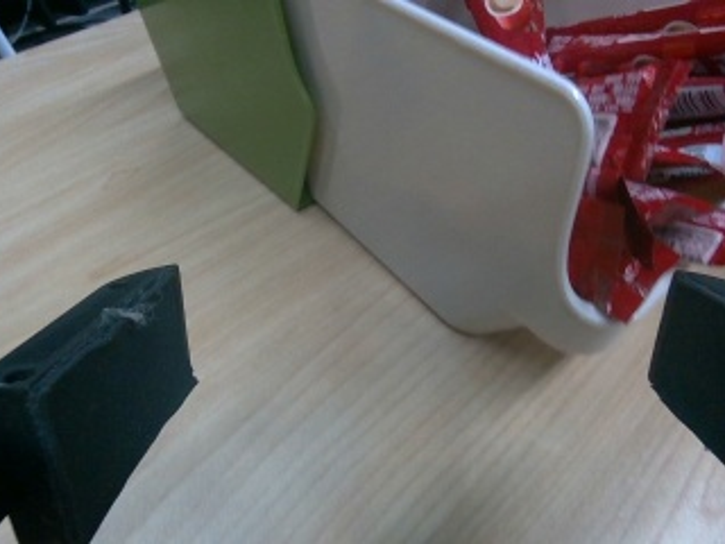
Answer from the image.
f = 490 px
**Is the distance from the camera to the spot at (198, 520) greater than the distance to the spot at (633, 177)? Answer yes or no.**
yes

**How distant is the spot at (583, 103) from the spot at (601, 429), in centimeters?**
about 11.5 cm

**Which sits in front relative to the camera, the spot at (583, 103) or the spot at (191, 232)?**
the spot at (583, 103)

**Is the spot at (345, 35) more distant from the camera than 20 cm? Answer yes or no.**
no

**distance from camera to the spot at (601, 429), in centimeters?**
about 16.1 cm

